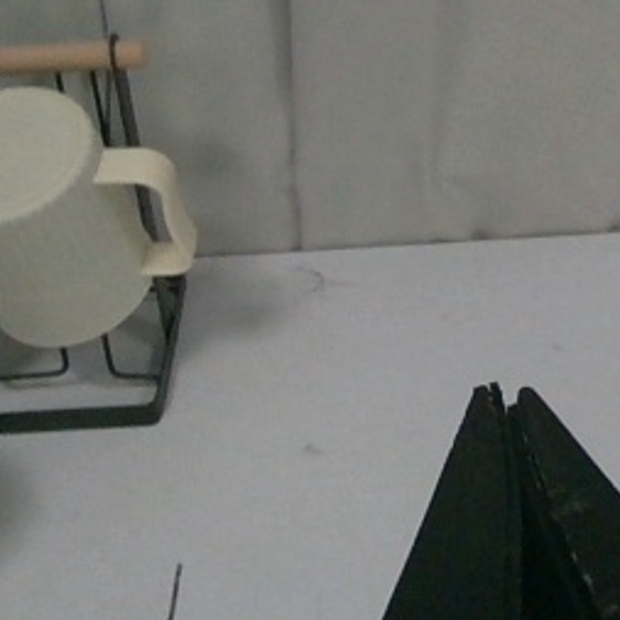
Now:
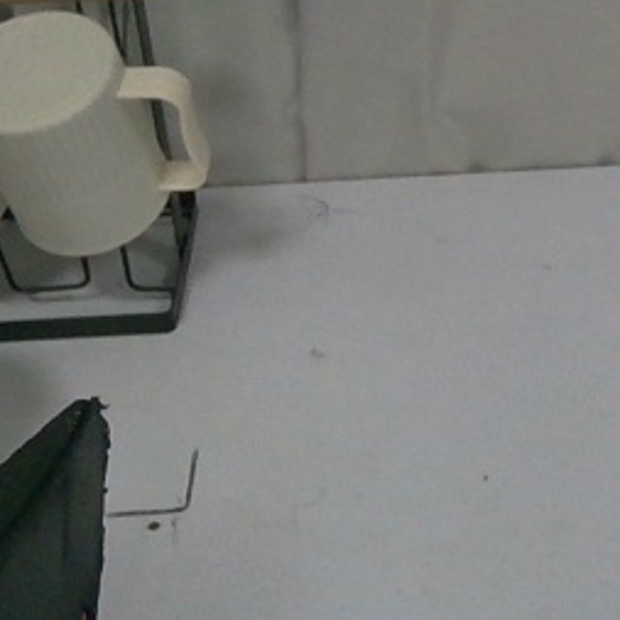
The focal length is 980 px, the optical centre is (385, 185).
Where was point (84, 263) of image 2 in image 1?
[62, 351]
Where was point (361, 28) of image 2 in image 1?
[359, 93]
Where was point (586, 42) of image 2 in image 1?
[598, 106]
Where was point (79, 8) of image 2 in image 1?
[58, 81]
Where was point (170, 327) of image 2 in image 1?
[154, 419]
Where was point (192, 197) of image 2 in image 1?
[179, 277]
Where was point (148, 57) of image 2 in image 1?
[130, 132]
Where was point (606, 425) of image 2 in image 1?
out of view
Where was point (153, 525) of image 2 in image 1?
out of view
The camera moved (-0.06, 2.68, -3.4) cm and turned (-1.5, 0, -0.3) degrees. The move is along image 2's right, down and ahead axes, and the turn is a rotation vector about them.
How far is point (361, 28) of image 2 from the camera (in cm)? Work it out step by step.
In image 1: (359, 93)
Lens distortion: small
Without the rotation = (359, 93) rotated by (1.5, 0, 0.3) degrees = (359, 67)
Shift in y = 67 - 28 = 39 px
Pixels from centre = 67 - 185 = -118 px
Depth = (focal length * move down - pixels from centre * move ahead) / shift = (980 * 2.68 - (-118) * (-3.4)) / 39 = (2626.4 - 401.2) / 39 = 2225.2 / 39 = 57.1 cm
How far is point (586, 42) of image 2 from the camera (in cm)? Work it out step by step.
In image 1: (598, 106)
Lens distortion: small
Without the rotation = (598, 106) rotated by (1.5, 0, 0.3) degrees = (599, 81)
Shift in y = 81 - 42 = 39 px
Pixels from centre = 81 - 185 = -104 px
Depth = (focal length * move down - pixels from centre * move ahead) / shift = (980 * 2.68 - (-104) * (-3.4)) / 39 = (2626.4 - 353.6) / 39 = 2272.8 / 39 = 58.3 cm
